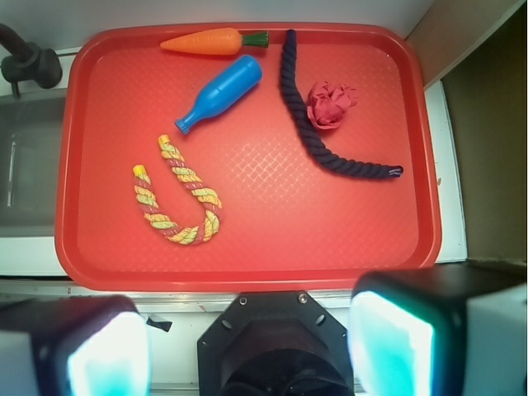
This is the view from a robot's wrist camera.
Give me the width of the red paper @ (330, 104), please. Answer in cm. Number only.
4.8
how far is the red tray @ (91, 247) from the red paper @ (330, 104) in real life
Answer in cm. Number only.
29.2
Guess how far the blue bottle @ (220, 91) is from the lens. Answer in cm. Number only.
28.6
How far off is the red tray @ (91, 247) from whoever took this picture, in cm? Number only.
28.7
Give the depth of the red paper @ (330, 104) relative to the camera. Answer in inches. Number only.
10.6
